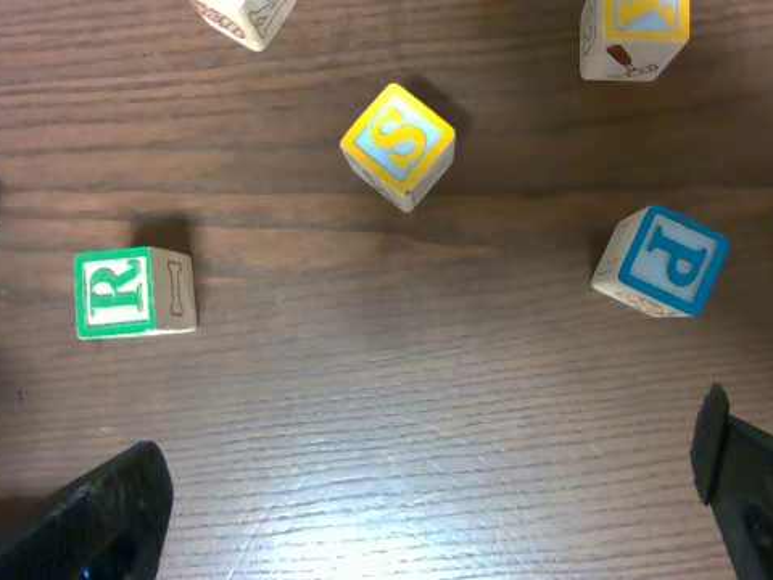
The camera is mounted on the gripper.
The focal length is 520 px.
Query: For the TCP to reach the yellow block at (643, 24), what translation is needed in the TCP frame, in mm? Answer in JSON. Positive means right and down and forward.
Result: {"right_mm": 77, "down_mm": -79, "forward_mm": 132}
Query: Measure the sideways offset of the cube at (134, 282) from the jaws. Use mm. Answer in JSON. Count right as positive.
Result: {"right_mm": -99}
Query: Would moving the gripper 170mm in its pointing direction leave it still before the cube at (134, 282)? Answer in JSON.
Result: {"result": false}
